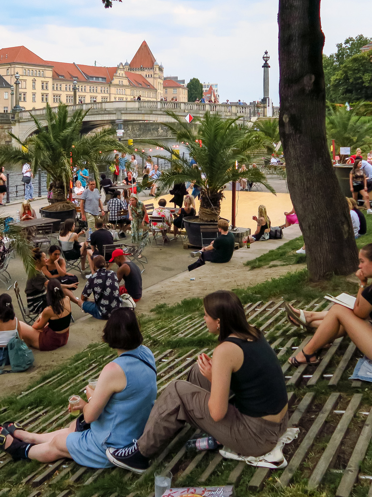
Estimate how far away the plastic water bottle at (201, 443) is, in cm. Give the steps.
Edges: (185, 445), (218, 442)
Physical size ≈ 22.2 cm
Apparent size = √((218 - 185)² + (445 - 442)²) = 33 px
Focal length ≈ 610 px
Depth = focal length · physical size / apparent size = 610 · 22.2 / 33 = 410.4 cm
